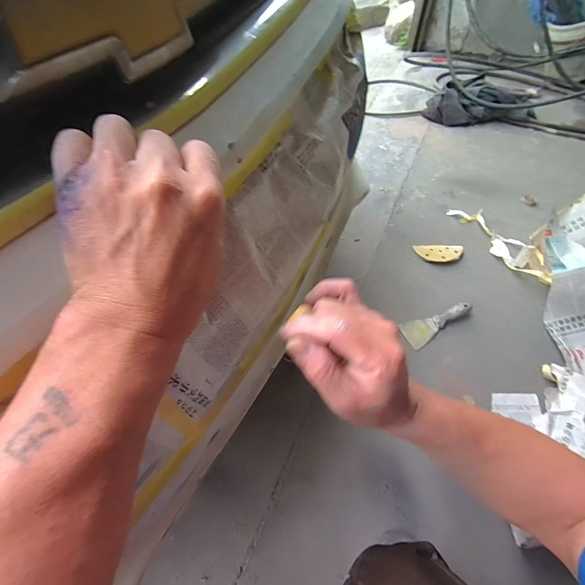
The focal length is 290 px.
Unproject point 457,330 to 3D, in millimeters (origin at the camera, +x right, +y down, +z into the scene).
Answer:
(424, 99, 753)

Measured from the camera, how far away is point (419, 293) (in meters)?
0.833

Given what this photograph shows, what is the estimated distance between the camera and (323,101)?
36.8 cm

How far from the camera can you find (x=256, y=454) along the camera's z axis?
0.622 m

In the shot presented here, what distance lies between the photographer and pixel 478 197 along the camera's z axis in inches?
38.24

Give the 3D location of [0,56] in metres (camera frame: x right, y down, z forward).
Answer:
(-0.140, -0.113, 0.140)

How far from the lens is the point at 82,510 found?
4.86 inches

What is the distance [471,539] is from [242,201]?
699 mm

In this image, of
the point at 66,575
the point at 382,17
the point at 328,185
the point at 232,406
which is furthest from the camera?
the point at 382,17

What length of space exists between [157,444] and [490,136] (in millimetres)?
1401

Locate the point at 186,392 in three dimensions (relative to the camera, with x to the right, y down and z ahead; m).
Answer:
(-0.098, 0.092, 0.269)

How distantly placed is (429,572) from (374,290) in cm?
61.2

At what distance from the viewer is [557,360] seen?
0.709 m

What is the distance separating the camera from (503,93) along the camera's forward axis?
1.100 m

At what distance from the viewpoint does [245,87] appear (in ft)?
0.823

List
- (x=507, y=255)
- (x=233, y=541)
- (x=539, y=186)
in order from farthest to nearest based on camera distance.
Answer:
(x=539, y=186) > (x=507, y=255) > (x=233, y=541)

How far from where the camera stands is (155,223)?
0.146m

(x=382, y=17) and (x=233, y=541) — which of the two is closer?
(x=233, y=541)

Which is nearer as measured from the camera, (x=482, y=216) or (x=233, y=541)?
(x=233, y=541)

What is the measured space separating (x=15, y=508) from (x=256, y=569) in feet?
1.972

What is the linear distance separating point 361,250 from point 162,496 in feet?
2.451

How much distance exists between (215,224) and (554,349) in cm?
90.3
